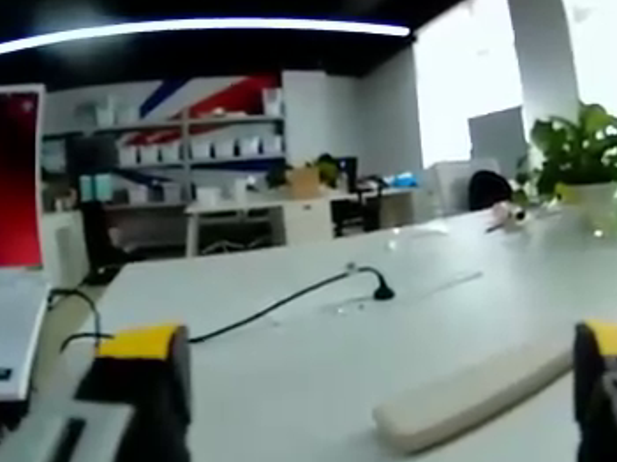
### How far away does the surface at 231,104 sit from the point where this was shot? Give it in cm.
Roughly 512 centimetres

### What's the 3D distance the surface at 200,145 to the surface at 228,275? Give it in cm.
Roughly 436 centimetres

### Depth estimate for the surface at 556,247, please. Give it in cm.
Roughly 71 centimetres

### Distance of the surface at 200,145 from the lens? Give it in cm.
Roughly 483 centimetres

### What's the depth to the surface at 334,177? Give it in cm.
Roughly 328 centimetres

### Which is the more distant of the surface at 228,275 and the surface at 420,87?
The surface at 420,87

